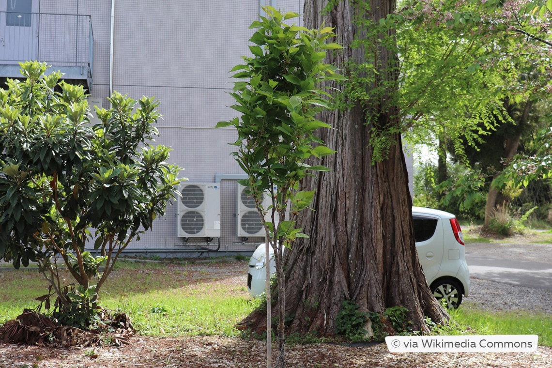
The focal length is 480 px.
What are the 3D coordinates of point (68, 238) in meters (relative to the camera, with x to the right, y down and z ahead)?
(-2.34, 0.62, 5.41)

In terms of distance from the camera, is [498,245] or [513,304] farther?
[498,245]

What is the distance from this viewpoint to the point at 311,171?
18.3 ft

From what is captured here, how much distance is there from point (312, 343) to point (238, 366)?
95 cm

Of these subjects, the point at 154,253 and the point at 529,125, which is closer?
the point at 154,253

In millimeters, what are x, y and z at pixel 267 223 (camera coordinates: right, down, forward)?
(-59, 279, 3355)

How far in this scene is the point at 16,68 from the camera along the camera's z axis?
11.4 m

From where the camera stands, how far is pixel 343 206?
537 cm

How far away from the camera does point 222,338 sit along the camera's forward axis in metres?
5.27

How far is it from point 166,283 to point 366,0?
22.5 feet

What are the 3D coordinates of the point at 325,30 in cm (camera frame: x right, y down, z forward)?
(33, -103, 322)

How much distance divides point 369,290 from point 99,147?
3.33m

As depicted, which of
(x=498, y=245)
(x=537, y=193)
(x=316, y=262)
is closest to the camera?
(x=316, y=262)

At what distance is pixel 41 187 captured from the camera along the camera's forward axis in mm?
5242

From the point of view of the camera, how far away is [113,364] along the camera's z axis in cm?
430

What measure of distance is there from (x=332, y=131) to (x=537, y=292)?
24.1ft

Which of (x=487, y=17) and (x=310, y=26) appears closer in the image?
(x=487, y=17)

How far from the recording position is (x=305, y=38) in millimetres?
3123

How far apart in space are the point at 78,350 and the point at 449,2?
15.8 feet

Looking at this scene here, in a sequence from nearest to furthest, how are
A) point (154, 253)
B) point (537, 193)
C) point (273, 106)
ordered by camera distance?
point (273, 106) → point (154, 253) → point (537, 193)

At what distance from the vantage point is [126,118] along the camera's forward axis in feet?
17.9

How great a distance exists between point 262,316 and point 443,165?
2636 cm

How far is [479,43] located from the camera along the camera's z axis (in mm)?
4770
